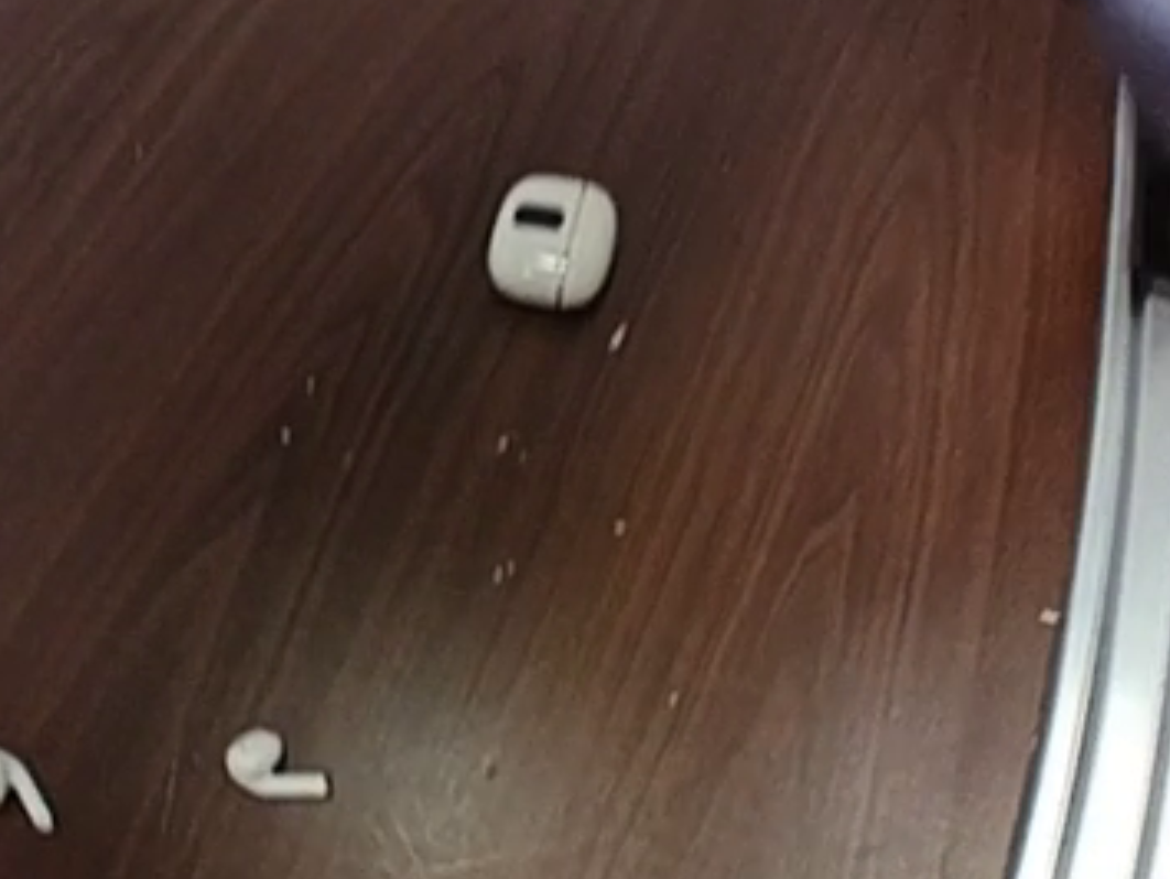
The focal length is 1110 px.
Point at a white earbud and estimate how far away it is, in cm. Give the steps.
Pixel: (259, 751)
Opposite edges: (236, 741), (306, 802)
Size in pixels = sqrt((306 - 236)^2 + (802 - 741)^2) = 93 px
Physical size ≈ 2.8 cm
Distance = focal length * physical size / size in pixels = 1110 * 2.8 / 93 = 33.4 cm
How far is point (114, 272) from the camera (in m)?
0.42
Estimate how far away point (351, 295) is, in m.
0.41
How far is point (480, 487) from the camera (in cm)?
37.2
